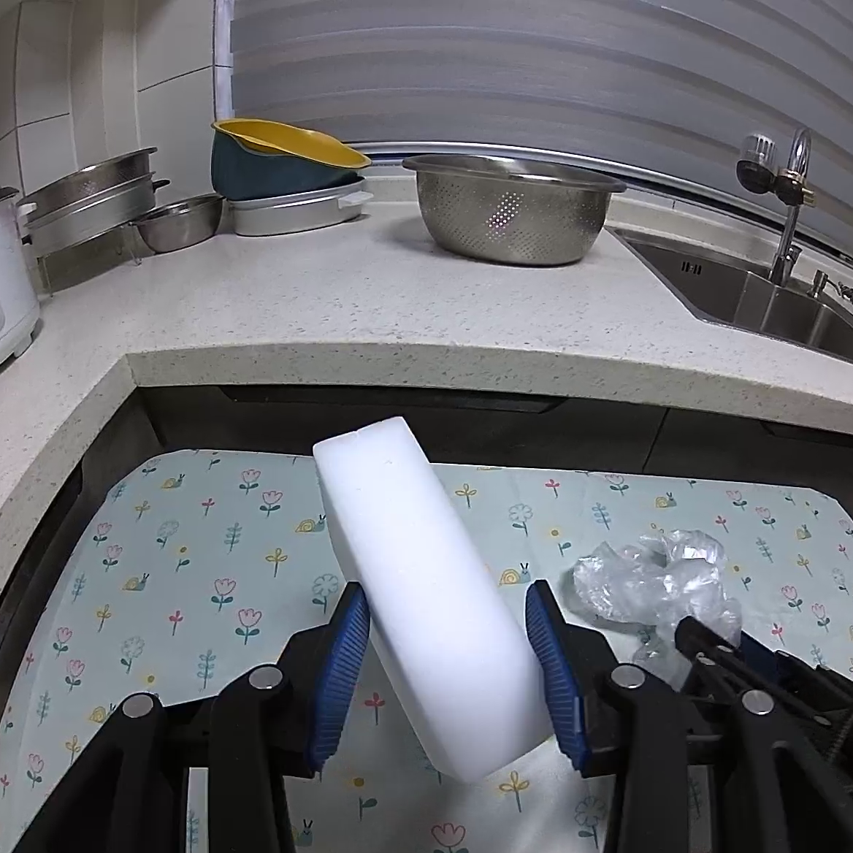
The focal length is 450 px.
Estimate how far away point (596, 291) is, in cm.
42.5
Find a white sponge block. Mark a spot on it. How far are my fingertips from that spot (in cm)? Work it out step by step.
Where the fingertips would meet: pixel (443, 591), depth ~ 13.1 cm
White sponge block: pixel (461, 667), depth ~ 9.5 cm
Forward = object depth - fingertip depth = 9.5 - 13.1 = -3.6 cm
Right of the fingertips ~ 0.4 cm
Down from the fingertips ~ 0.9 cm
Distance = sqrt(forward**2 + right**2 + down**2) = sqrt((-3.6)**2 + 0.4**2 + 0.9**2) = 3.7 cm
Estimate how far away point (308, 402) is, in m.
0.361
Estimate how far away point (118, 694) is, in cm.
19.0
